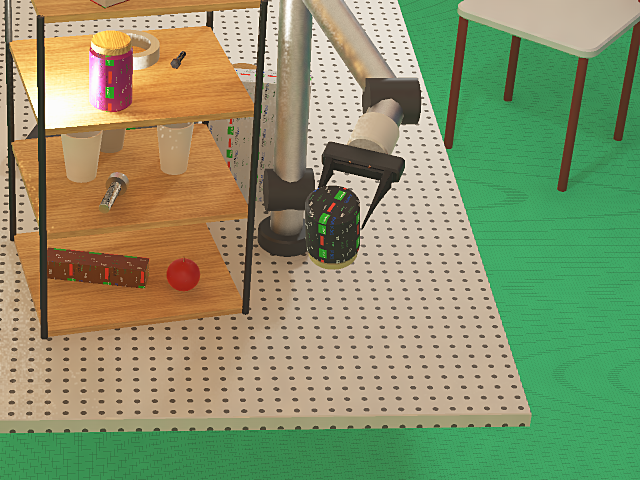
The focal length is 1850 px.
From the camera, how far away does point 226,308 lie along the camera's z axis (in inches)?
129.66

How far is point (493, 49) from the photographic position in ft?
19.898

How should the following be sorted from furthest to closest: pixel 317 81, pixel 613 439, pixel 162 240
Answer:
pixel 613 439, pixel 317 81, pixel 162 240

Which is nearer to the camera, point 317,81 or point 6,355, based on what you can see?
point 6,355

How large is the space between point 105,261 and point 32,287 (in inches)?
5.42

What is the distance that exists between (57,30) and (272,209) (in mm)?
997

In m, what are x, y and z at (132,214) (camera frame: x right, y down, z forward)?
(-0.320, -0.044, 3.158)

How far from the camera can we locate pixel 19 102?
3.890 meters

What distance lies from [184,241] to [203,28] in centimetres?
41.2

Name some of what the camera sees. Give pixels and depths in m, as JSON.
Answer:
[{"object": "jar", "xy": [332, 227], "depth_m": 2.877}, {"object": "cup", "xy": [81, 155], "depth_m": 3.195}]

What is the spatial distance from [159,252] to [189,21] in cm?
98.8

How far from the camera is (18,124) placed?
12.507 feet

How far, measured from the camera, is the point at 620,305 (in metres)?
4.864

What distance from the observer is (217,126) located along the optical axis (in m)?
3.536

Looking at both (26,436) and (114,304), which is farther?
(26,436)

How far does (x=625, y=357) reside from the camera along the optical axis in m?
4.669

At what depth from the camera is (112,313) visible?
10.682ft

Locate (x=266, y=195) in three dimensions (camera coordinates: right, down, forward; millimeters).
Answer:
(-99, -83, 3431)
